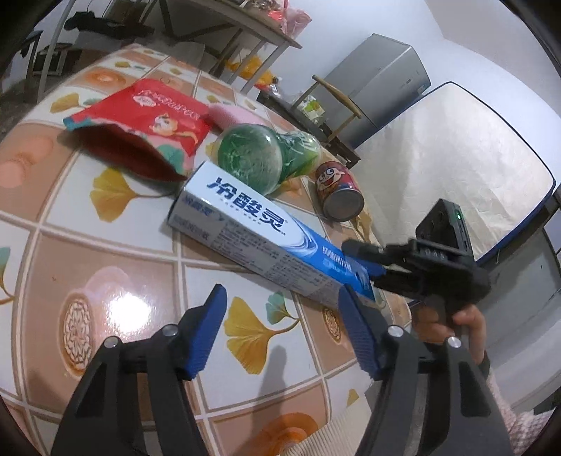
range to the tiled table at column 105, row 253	95 mm
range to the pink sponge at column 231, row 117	247 mm
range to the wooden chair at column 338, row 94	1198 mm
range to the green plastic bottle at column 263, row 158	171 mm
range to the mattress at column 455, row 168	1216 mm
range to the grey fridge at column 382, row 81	1424 mm
